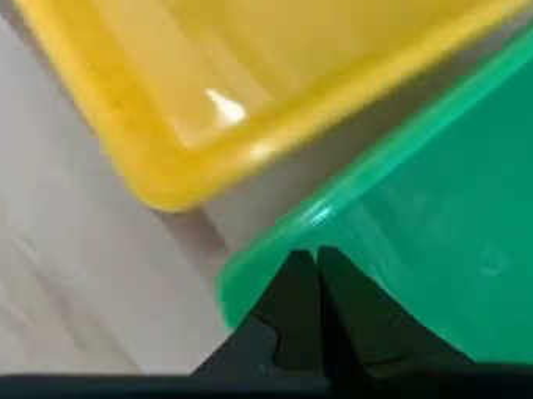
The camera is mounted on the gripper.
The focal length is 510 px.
[request] Tell me how far the end effector's fingertips are from the green basket @ (x=532, y=183). Answer in a sentence.
[reply] From the end effector fingertips to the green basket @ (x=532, y=183) it is 15.7 cm.
[request] How far off are the gripper fingertips from the yellow basket @ (x=266, y=27)? Answer in a sentence.
[reply] Measured from the fingertips, the yellow basket @ (x=266, y=27) is 13.5 cm away.
